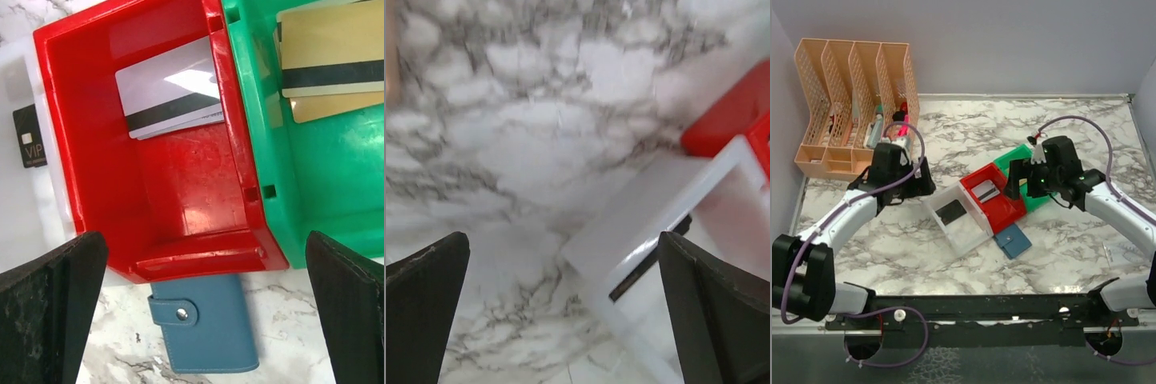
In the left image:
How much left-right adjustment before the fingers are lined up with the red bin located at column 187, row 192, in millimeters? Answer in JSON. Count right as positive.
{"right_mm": -17}
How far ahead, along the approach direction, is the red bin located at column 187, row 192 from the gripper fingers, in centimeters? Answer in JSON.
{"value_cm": 10}
